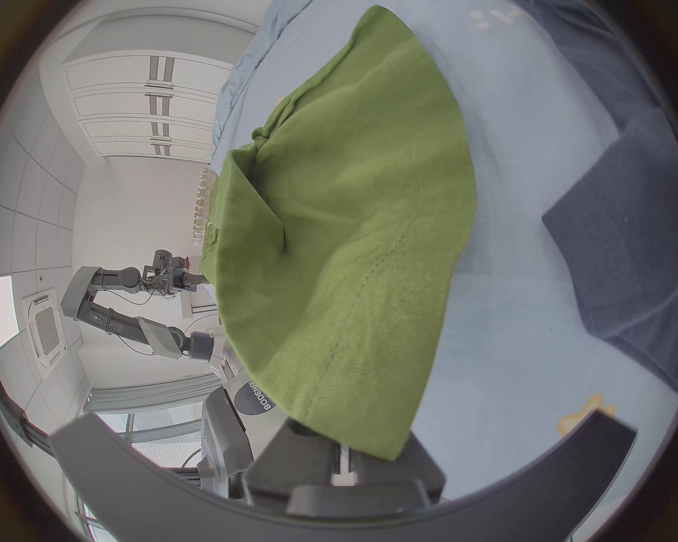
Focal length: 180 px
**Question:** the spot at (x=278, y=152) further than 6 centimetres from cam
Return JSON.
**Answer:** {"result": true}

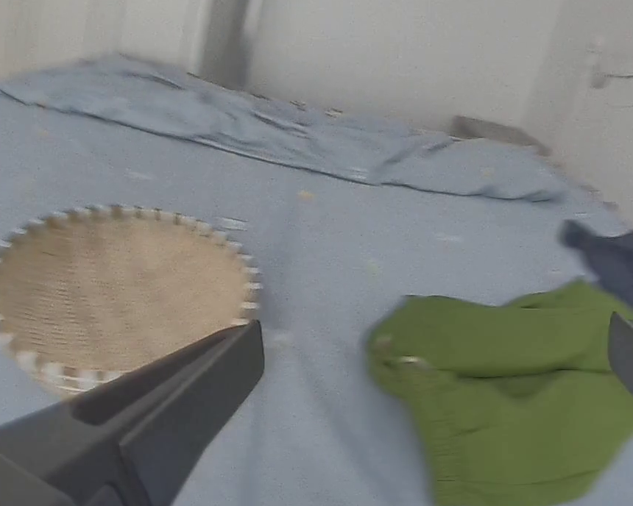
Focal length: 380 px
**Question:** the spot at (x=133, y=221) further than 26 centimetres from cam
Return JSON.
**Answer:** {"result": true}

